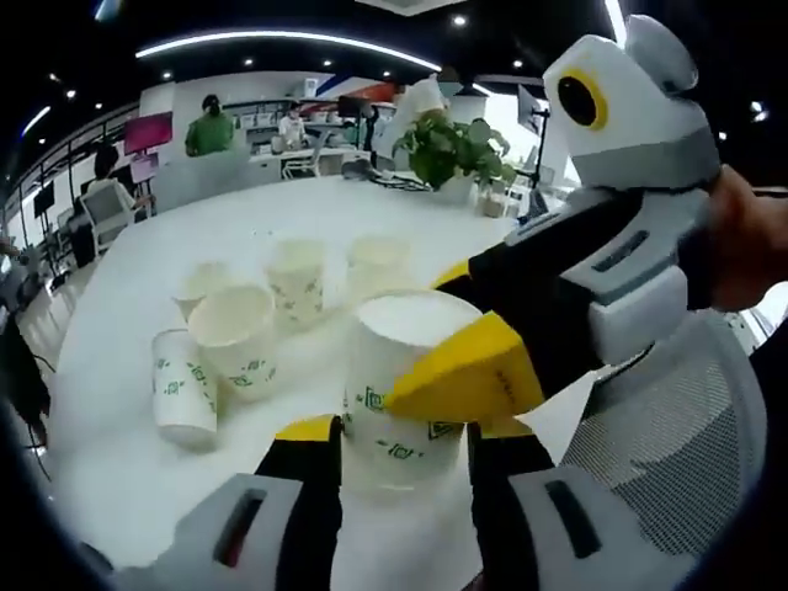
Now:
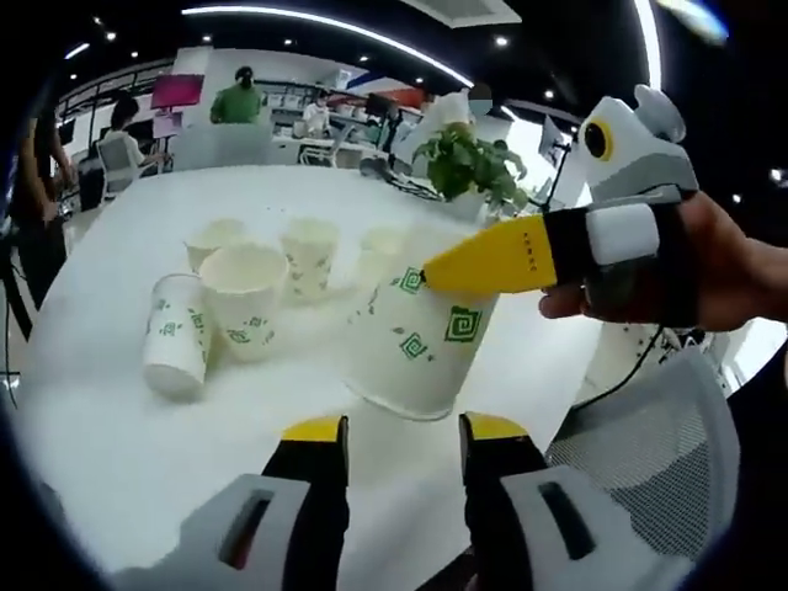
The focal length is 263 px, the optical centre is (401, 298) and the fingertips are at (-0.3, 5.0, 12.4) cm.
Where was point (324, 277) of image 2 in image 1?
[318, 299]
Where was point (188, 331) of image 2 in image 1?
[192, 387]
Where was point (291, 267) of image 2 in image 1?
[279, 300]
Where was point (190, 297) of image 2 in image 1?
[186, 352]
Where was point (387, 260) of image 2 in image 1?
[375, 271]
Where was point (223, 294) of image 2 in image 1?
[213, 348]
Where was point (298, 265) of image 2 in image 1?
[287, 294]
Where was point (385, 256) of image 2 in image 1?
[375, 266]
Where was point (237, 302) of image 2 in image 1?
[229, 351]
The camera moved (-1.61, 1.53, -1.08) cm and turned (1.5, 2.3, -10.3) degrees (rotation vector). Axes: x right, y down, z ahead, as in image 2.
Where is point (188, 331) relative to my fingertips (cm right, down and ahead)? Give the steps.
Match in image 1: (192, 387)
Lens distortion: too large to triangulate
Estimated depth ≈ 14.2 cm
Right of the camera ≈ -15.4 cm
Down from the camera ≈ 2.4 cm
Offset = (right, down, depth) - fingertips = (-15.4, 2.4, 14.2) - (-0.3, 5.0, 12.4) = (-15.1, -2.6, 1.8) cm
Would closing now pinch that exact spot? no
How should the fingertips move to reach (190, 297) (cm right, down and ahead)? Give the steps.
Match in image 1: (186, 352)
Lens distortion: too large to triangulate
Estimated depth ≈ 15.5 cm
Right of the camera ≈ -16.5 cm
Down from the camera ≈ -0.1 cm
Offset = (right, down, depth) - fingertips = (-16.5, -0.1, 15.5) - (-0.3, 5.0, 12.4) = (-16.2, -5.1, 3.1) cm
Would closing now pinch that exact spot? no
